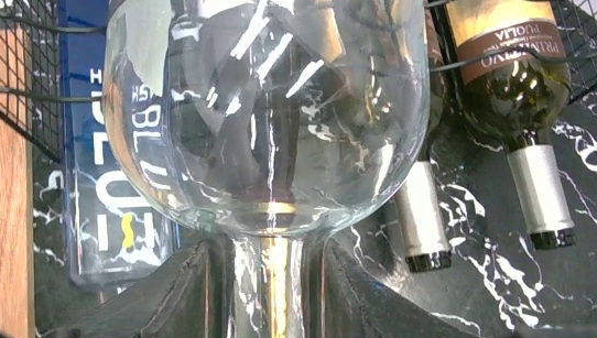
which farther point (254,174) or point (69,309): point (69,309)
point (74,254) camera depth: 10 inches
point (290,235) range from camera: 4 inches
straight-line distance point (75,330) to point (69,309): 11 inches
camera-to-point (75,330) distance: 3 inches
